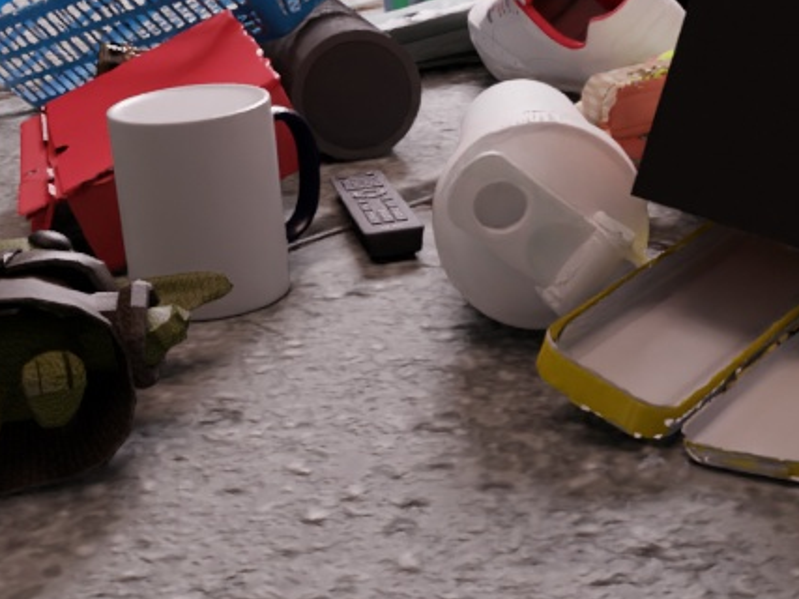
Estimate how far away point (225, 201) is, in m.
0.804
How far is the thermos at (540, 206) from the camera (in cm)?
82.0
